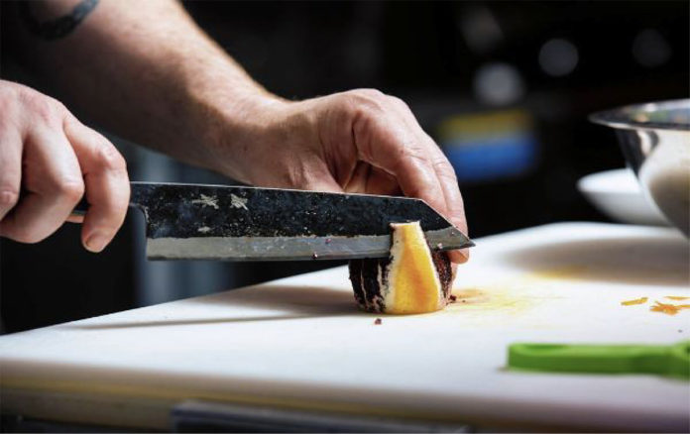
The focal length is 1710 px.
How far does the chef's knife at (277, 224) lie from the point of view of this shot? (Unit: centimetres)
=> It's 99.0 cm away.
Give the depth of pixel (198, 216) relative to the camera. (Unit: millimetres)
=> Looks like 975 mm.
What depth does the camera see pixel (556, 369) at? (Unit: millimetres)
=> That's 825 mm.
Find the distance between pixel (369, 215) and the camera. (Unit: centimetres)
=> Approximately 99.7 cm.
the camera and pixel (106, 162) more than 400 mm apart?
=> Yep.
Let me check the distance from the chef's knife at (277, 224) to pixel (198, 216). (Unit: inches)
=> Straight line: 1.8 in.
